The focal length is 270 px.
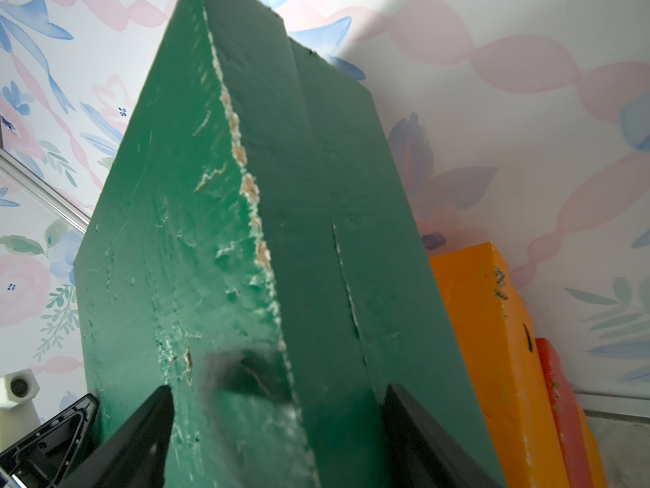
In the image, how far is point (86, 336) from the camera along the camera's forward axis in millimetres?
260

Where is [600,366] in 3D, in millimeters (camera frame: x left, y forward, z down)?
(-362, 425, 152)

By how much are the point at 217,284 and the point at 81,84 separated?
49.2 centimetres

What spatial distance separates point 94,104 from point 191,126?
1.499 ft

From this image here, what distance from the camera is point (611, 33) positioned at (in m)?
0.206

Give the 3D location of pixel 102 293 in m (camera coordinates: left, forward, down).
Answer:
(0.184, 0.202, 0.038)

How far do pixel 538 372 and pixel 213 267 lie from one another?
30.0 cm

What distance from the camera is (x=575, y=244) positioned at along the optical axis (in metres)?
0.316

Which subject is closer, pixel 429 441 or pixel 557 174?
pixel 429 441

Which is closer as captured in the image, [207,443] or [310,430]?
[310,430]

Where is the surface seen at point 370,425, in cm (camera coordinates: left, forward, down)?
(-1.3, 8.5, 5.1)

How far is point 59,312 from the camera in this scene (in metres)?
0.554

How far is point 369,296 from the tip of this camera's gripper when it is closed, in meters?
0.044

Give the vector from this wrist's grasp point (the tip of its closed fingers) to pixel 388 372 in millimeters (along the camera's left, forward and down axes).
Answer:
(-34, 3, -10)

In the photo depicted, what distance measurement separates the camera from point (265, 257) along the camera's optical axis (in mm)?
74

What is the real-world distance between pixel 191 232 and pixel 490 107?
10.32 inches

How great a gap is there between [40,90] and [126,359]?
51.3 centimetres

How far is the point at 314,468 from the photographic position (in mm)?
68

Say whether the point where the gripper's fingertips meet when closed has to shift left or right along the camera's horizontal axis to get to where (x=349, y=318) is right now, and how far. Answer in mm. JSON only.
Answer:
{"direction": "right", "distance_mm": 21}

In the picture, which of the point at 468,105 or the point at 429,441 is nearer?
the point at 429,441

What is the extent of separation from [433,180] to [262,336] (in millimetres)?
282

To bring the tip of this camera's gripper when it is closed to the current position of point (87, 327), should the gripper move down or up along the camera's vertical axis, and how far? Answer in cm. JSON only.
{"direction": "down", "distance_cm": 3.1}

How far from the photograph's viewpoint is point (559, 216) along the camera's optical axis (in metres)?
0.302

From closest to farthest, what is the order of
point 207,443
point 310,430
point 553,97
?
point 310,430, point 207,443, point 553,97

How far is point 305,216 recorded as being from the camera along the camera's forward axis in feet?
0.290

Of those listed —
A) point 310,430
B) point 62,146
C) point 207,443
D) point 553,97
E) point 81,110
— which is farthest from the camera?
point 62,146

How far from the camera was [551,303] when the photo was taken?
0.377m
